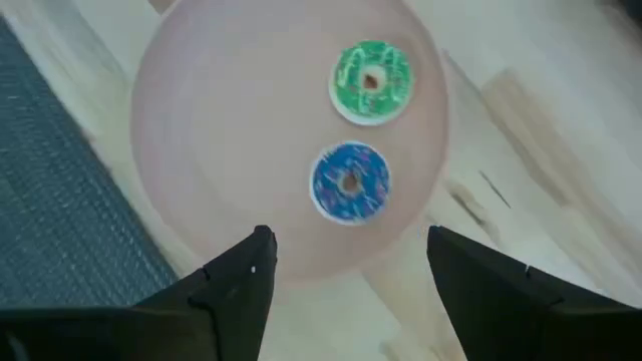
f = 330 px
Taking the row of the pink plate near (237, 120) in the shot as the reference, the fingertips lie below it.
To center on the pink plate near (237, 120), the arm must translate left.
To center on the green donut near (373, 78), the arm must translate right.
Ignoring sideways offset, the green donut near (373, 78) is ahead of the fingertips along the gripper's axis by 0.101 m.
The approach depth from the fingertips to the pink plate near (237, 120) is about 0.118 m.
